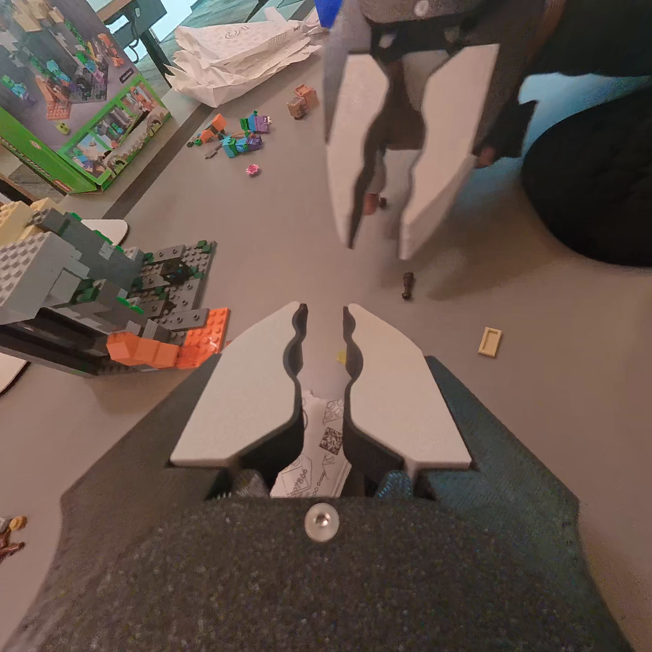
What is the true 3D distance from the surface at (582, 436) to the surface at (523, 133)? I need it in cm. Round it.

15

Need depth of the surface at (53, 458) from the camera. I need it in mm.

207

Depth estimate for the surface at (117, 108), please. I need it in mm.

410

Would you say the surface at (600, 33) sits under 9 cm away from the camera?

No.

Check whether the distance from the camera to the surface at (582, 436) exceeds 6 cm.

Yes.

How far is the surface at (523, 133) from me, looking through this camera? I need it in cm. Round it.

14

